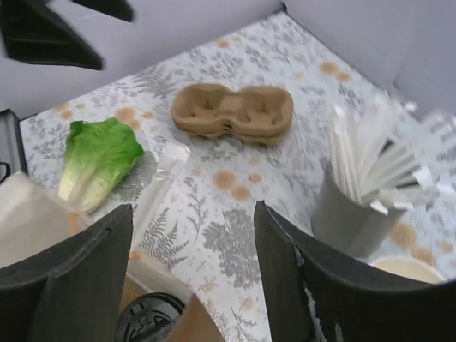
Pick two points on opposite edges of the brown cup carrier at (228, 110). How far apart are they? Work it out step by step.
True span ≈ 21.5 cm
Edge pixels: (173, 105), (291, 117)
Span in pixels = sqrt((291 - 173)^2 + (117 - 105)^2) = 119 px
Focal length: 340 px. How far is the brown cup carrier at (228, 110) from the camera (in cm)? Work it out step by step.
Distance from the camera = focal length * true span / span in pixels = 340 * 21.5 / 119 = 61.4 cm
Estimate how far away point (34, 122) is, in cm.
76.5
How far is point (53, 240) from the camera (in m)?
0.39
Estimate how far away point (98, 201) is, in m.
0.57
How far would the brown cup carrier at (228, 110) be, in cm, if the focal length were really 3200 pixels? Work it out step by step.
Distance from the camera = focal length * true span / span in pixels = 3200 * 21.5 / 119 = 578.2 cm
